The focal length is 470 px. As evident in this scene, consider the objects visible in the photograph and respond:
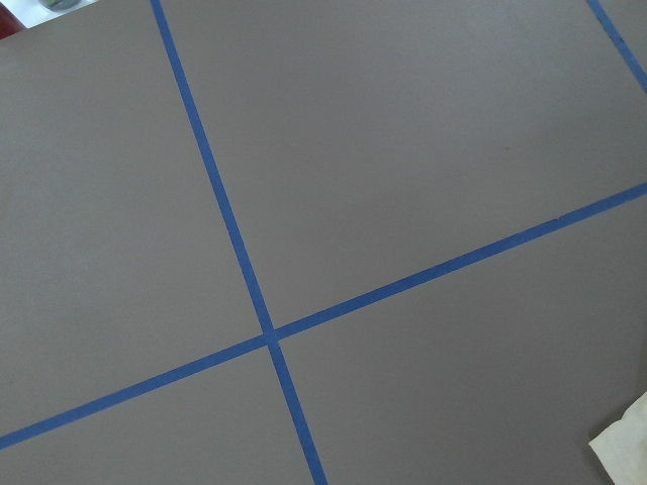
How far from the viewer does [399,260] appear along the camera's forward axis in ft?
1.341

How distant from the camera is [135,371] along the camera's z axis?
40.4cm

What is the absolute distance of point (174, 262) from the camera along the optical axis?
0.424 m

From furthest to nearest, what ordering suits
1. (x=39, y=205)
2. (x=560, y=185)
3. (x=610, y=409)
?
(x=39, y=205)
(x=560, y=185)
(x=610, y=409)

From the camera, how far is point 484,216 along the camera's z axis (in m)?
0.412

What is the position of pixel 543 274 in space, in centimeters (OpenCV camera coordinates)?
(18.5, 2.5, 39.7)

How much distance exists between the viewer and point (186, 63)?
18.56 inches

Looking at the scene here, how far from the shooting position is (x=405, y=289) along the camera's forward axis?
40.3cm

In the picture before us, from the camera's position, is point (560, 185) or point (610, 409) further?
point (560, 185)

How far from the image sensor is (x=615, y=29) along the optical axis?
0.444 metres

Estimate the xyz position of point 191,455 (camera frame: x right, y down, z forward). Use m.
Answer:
(-0.108, 0.172, 0.384)

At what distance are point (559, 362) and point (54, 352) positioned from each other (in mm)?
429

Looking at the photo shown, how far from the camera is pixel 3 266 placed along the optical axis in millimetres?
436

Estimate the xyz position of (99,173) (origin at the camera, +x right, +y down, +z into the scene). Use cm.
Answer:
(-21.5, -6.9, 45.1)

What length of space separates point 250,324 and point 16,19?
1.576 feet

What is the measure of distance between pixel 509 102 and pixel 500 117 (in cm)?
1.7

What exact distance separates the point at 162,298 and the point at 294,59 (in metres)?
0.262

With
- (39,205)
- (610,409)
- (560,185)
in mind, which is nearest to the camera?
(610,409)

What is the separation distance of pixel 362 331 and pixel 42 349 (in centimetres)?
28.2

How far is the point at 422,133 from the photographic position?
0.435 metres

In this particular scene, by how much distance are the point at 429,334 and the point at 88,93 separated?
1.327 feet

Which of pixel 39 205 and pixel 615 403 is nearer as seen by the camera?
pixel 615 403

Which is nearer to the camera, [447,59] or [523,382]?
[523,382]
